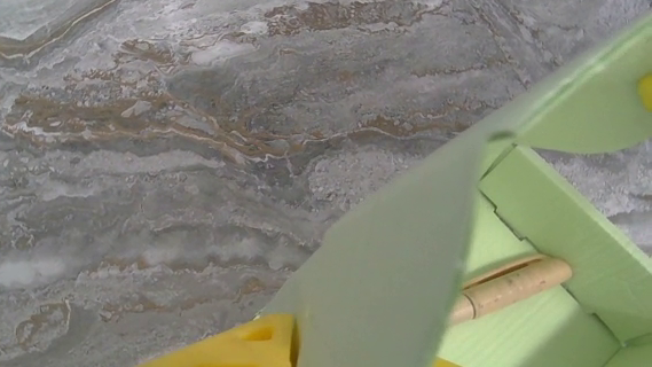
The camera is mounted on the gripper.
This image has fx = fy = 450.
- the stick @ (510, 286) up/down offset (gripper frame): Down 66 millimetres
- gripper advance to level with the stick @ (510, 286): 94 millimetres
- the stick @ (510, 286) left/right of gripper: Right
